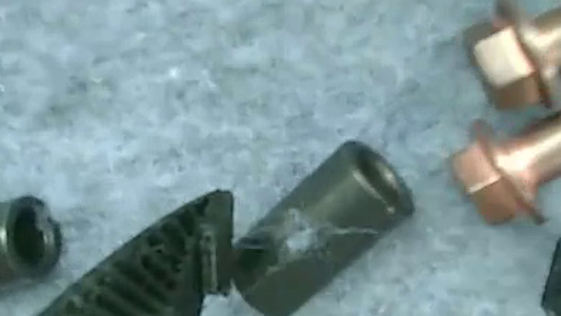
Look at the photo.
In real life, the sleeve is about 37 mm long.
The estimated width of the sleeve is 17 mm.
